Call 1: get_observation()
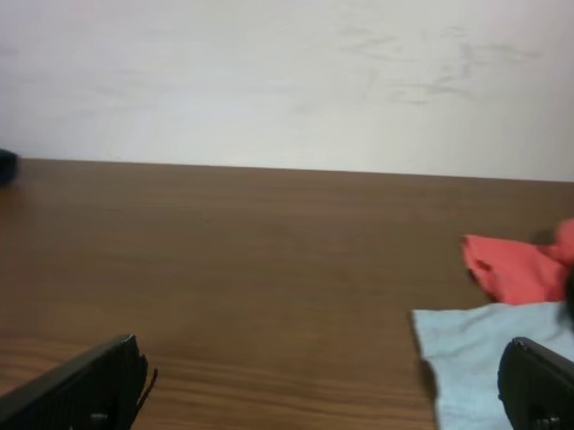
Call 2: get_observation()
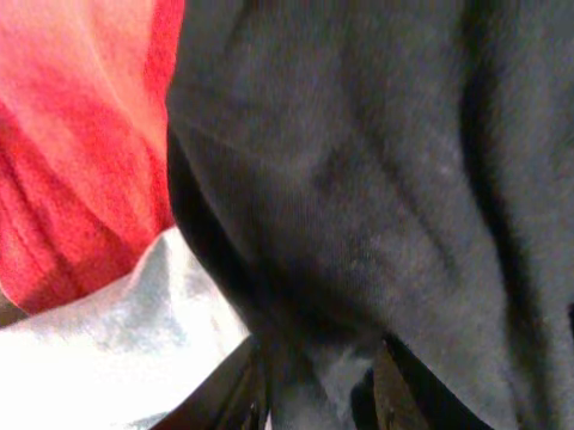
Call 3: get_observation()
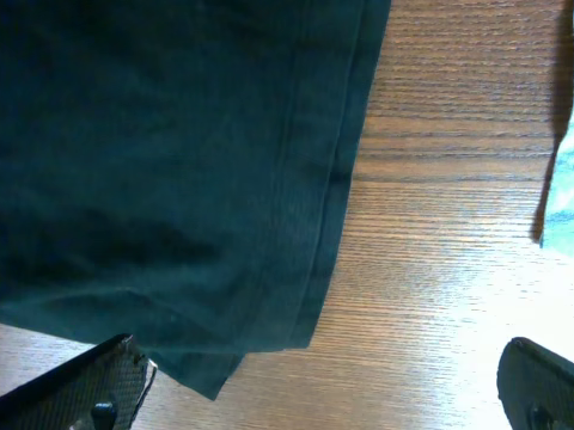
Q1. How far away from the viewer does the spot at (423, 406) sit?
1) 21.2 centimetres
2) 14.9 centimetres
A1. 1

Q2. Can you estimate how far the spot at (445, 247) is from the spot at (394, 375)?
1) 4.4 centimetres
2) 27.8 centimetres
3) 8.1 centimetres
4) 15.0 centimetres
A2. 3

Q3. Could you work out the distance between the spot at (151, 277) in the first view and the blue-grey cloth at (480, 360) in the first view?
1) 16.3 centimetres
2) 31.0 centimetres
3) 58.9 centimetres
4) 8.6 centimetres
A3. 2

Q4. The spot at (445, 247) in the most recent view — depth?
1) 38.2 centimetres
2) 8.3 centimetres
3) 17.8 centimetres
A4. 3

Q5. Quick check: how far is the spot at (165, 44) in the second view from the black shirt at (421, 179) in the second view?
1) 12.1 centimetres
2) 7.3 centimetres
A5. 2

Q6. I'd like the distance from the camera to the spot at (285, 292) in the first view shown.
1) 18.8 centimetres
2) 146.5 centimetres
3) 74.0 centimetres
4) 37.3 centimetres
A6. 4

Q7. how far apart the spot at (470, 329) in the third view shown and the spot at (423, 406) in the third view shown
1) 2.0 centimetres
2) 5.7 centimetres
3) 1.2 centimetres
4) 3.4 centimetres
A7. 2

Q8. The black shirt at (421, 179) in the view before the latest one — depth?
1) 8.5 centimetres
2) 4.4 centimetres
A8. 1

